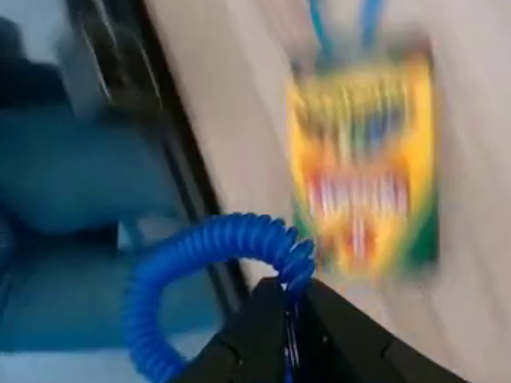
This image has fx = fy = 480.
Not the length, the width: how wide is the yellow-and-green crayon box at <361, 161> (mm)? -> Around 73 millimetres across.
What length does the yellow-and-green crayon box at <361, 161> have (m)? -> Looks like 0.108 metres.
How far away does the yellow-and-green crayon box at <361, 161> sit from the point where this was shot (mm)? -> Roughly 239 millimetres.
